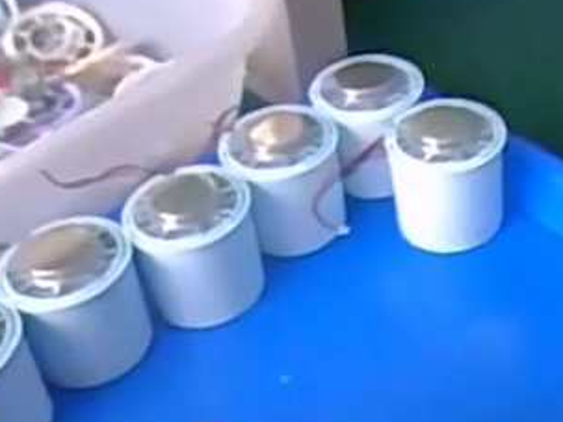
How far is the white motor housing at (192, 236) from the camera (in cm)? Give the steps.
Edge pixels: (192, 165), (192, 329)
Actual size ≈ 7.5 cm
Size in pixels = 329 - 165 = 164 px
Focal length ≈ 1100 px
Depth = focal length · actual size / size in pixels = 1100 · 7.5 / 164 = 50.3 cm
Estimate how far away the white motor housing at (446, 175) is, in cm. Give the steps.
Edge pixels: (446, 98), (446, 254)
Actual size ≈ 7.6 cm
Size in pixels = 254 - 98 = 156 px
Depth = focal length · actual size / size in pixels = 1100 · 7.6 / 156 = 53.6 cm
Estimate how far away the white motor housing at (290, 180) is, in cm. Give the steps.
Edge pixels: (283, 103), (282, 257)
Actual size ≈ 7.4 cm
Size in pixels = √((283 - 282)² + (257 - 103)²) = 154 px
Depth = focal length · actual size / size in pixels = 1100 · 7.4 / 154 = 52.9 cm
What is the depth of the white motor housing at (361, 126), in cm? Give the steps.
Edge pixels: (365, 53), (365, 199)
Actual size ≈ 7.4 cm
Size in pixels = 199 - 53 = 146 px
Depth = focal length · actual size / size in pixels = 1100 · 7.4 / 146 = 55.8 cm
